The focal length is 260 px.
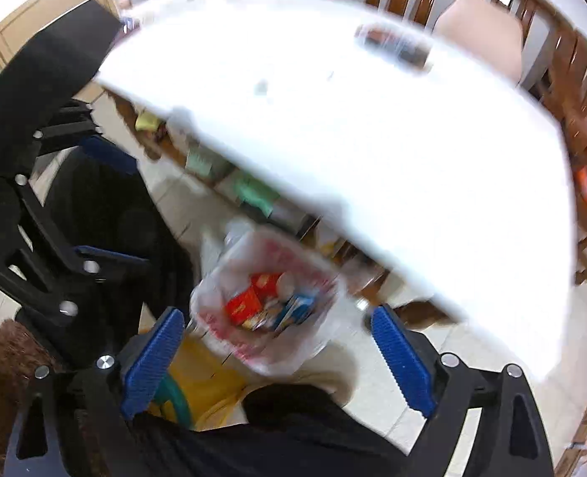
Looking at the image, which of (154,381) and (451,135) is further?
(451,135)

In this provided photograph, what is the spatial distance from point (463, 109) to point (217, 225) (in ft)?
2.219

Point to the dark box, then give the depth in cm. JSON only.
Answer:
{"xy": [395, 50], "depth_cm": 24.3}

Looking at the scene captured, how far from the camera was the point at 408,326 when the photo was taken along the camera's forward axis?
408 millimetres

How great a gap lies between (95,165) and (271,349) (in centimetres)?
44.6

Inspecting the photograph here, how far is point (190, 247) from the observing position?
69.9 centimetres

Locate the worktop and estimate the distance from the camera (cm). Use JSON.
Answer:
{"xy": [364, 137], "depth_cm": 20.2}

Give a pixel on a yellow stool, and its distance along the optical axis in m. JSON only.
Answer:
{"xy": [205, 377], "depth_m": 0.470}

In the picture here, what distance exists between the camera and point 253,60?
25.0cm

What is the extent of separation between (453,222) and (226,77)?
263 mm

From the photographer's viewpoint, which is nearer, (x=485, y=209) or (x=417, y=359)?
(x=417, y=359)

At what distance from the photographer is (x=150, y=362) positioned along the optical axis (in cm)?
7.5

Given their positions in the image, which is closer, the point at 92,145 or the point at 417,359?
the point at 417,359

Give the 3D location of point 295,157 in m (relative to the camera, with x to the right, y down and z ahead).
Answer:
(0.002, -0.062, 0.193)

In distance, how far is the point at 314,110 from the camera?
21.3 centimetres

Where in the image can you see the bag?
(322, 343)

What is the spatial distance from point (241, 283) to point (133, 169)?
1.375 ft

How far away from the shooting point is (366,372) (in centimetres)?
59.9

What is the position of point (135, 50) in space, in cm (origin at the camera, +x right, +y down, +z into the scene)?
(-26.8, -32.9, 29.2)

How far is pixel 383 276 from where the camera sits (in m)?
0.504

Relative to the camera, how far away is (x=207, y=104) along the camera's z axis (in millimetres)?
219
